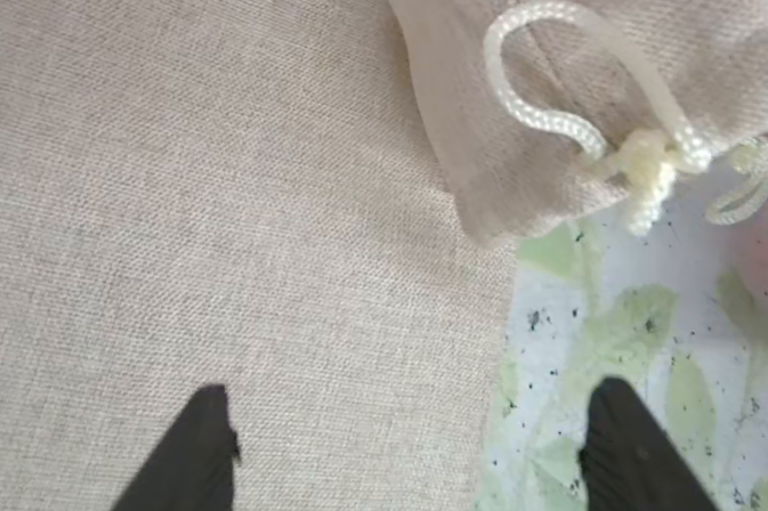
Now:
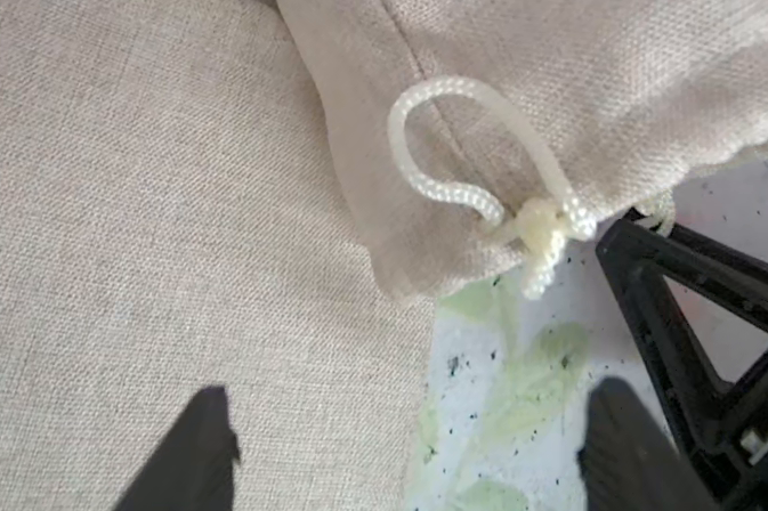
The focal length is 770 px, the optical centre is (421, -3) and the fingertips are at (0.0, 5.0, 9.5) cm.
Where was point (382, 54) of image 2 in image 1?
out of view
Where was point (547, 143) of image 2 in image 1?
[657, 70]
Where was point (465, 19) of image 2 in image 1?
out of view
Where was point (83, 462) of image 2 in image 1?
[166, 388]
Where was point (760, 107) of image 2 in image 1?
out of view
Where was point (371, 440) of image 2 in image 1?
[450, 388]
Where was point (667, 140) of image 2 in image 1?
out of view
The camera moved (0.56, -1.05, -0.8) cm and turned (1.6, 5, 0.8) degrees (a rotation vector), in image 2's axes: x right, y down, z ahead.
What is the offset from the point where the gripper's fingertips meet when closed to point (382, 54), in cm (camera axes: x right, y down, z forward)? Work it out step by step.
In image 1: out of view, so can't triangulate
Depth by eye ~ 16.7 cm
Right of the camera = (x - centre x) * depth / focal length = (382 - 421) * 16.7 / 770 = -0.8 cm
Down from the camera = (y - centre y) * depth / focal length = (54 - (-3)) * 16.7 / 770 = 1.2 cm
Offset = (right, down, depth) - fingertips = (-0.8, 1.2, 16.7) - (0.0, 5.0, 9.5) = (-0.8, -3.8, 7.2) cm
Between the fingers? no
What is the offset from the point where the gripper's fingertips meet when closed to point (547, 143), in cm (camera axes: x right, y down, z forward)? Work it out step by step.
In image 1: (657, 70)
Lens distortion: small, but non-square pixels can throw off triangulation
Depth by eye ~ 14.1 cm
Right of the camera ~ 2.3 cm
Down from the camera ~ 2.5 cm
Offset = (right, down, depth) - fingertips = (2.3, 2.5, 14.1) - (0.0, 5.0, 9.5) = (2.3, -2.5, 4.6) cm
Between the fingers? no
